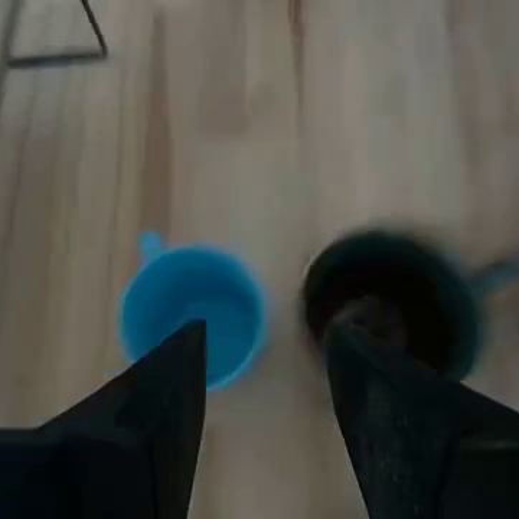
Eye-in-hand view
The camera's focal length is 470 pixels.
In the pointing direction, the distance still to close between the jaws and the dark mug at x=394, y=294 is 7.9 inches.
Relative to the end effector, the dark mug at x=394, y=294 falls on the right.
